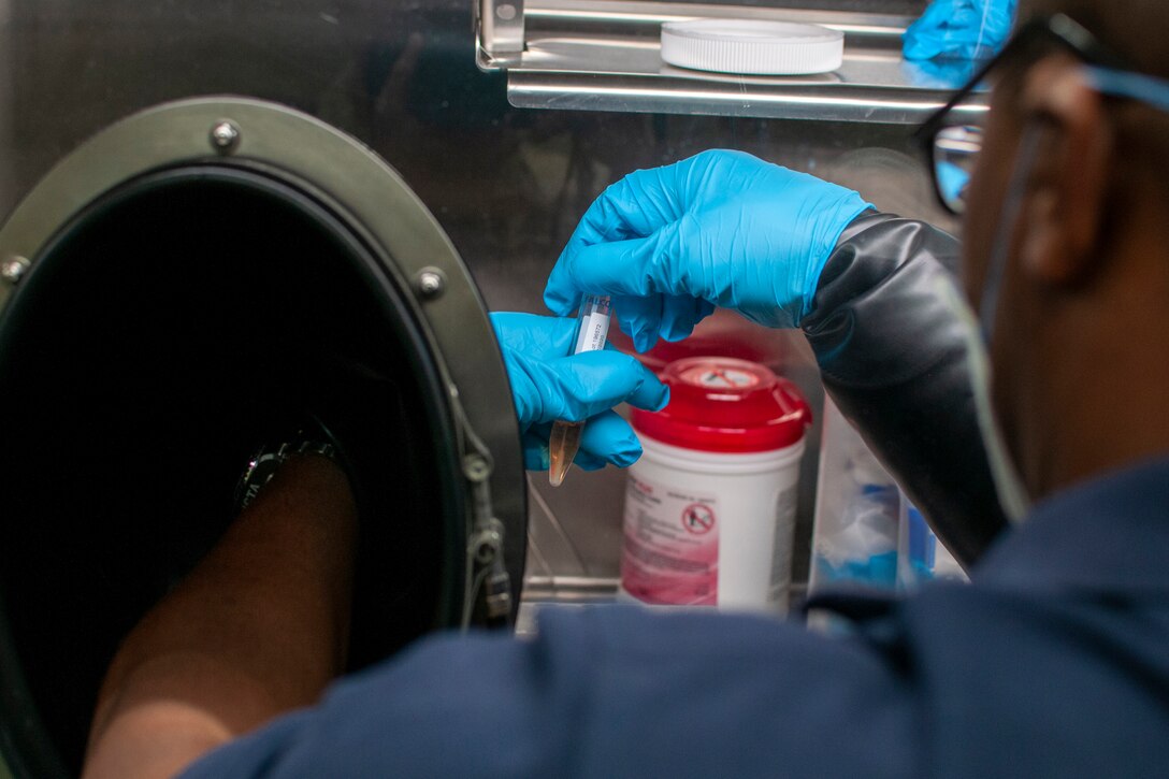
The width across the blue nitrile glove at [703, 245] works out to 86 mm.
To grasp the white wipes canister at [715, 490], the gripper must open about 108 mm.
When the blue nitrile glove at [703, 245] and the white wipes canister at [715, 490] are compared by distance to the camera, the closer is the blue nitrile glove.
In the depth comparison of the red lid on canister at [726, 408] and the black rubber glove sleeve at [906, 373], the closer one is the black rubber glove sleeve.
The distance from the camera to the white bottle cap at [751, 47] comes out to 949 mm.
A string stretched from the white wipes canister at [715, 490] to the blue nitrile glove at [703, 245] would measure 204 mm.
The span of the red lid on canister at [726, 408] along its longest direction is 113 mm.
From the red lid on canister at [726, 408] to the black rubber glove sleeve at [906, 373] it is 203 mm.
